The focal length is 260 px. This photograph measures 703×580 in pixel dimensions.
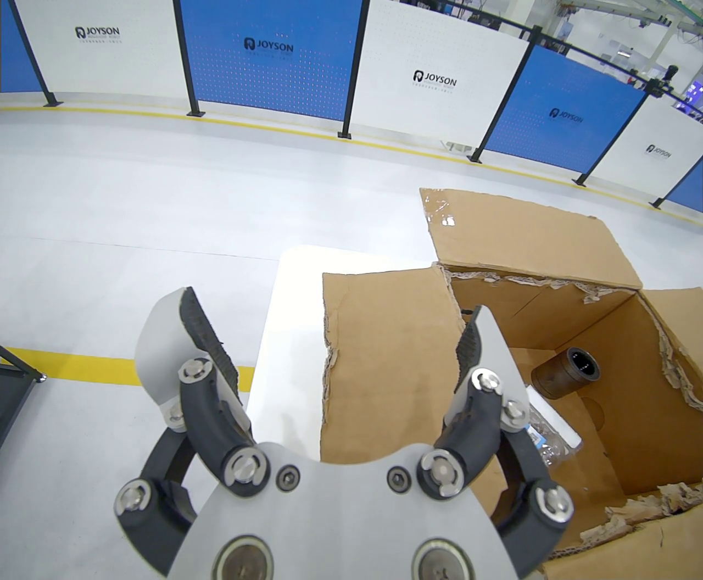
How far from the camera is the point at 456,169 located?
8.390ft

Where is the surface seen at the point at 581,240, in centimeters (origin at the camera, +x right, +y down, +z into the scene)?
(32.6, -7.5, 33.7)

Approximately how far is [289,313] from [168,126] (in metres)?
2.58

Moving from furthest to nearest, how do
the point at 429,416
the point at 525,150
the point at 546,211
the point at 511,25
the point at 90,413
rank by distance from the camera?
the point at 525,150
the point at 511,25
the point at 90,413
the point at 546,211
the point at 429,416

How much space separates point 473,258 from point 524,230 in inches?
4.28

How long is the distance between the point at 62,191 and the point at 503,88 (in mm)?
3444

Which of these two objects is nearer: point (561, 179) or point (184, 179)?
point (184, 179)

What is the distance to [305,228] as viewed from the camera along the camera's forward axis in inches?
60.96

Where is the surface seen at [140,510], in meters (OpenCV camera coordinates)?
(-0.057, 0.061, 0.069)

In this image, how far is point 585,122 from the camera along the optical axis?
2411 mm

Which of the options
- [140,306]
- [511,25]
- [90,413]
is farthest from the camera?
[511,25]

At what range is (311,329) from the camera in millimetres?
381

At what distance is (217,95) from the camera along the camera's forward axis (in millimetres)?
2248

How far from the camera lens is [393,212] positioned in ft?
6.03

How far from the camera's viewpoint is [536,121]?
2437 mm

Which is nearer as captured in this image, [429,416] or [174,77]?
[429,416]

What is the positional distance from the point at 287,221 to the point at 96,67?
2355mm

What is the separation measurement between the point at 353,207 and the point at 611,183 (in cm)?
350.5

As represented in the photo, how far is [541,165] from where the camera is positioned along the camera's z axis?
2.79 meters

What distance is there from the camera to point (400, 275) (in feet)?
0.73

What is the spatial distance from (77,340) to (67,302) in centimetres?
20.2

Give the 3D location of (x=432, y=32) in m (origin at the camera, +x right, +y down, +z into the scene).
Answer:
(0.735, -2.113, 1.955)

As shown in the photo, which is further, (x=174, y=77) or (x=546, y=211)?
(x=174, y=77)
